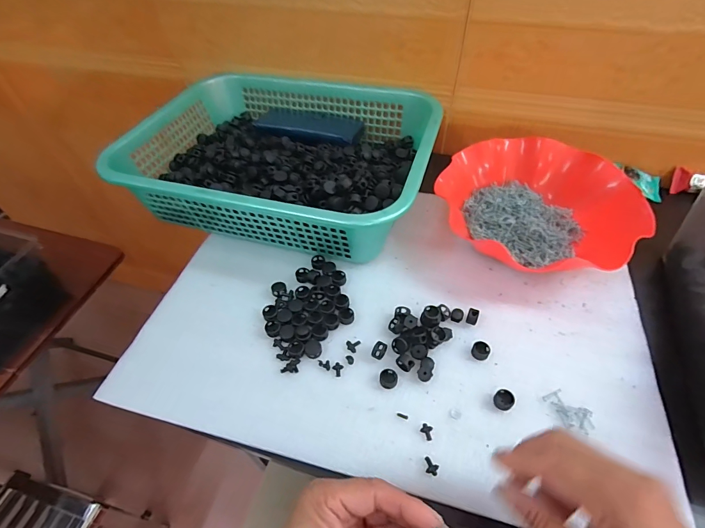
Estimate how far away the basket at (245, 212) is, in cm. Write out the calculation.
Edges: (114, 141), (413, 204)
Real span ~ 41.3 cm
Span in pixels = sqrt((413 - 114)**2 + (204 - 141)**2) = 306 px
Focal length ~ 380 px
Depth = focal length * real span / span in pixels = 380 * 41.3 / 306 = 51.3 cm
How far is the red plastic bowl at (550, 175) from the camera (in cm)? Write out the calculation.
Edges: (447, 206), (649, 202)
Real span ~ 25.8 cm
Span in pixels = sqrt((649 - 447)**2 + (206 - 202)**2) = 202 px
Depth = focal length * real span / span in pixels = 380 * 25.8 / 202 = 48.5 cm
